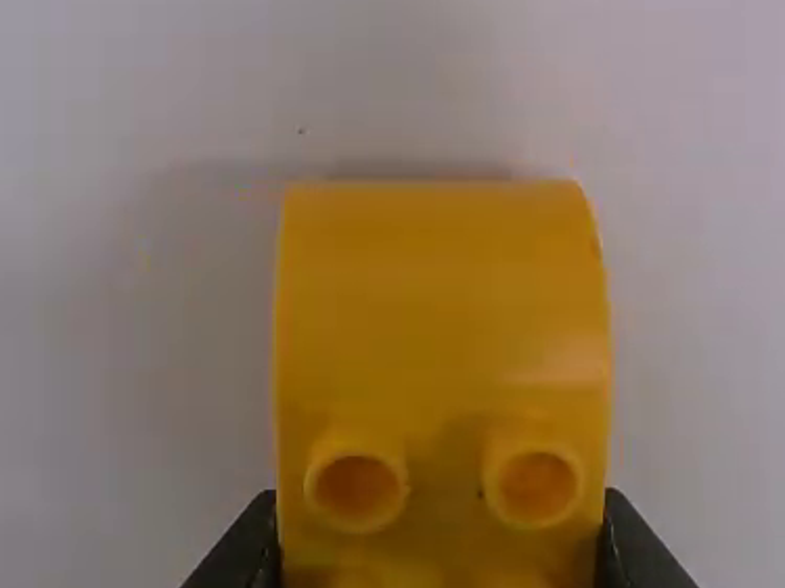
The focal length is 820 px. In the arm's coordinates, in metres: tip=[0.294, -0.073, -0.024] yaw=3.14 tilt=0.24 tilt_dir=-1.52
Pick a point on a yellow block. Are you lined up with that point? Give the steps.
Yellow block: at (446, 340)
Going straight down, the gripper lands at: (424, 538)
Gap right in the image ~ 0.002 m
Gap up in the image ~ 0.030 m
Image right, in the arm's axes = (cos(yaw), sin(yaw)) = (cos(3.14), sin(3.14)) = (-1.000, 0.002)
Image up, in the arm's axes = (-sin(yaw), cos(yaw)) = (-0.002, -1.000)
Move = gap right * image right + gap up * image up = 0.002 * (-1.000, 0.002) + 0.030 * (-0.002, -1.000) = (-0.002, -0.030) m
Target = tip + move = (0.294, -0.073) + (-0.002, -0.030) = (0.292, -0.103) m
Length of the move = sqrt((-0.002)**2 + (-0.030)**2) = 0.030 m
Lined up (within 0.02 m)? 0.030 >= 0.02, so no
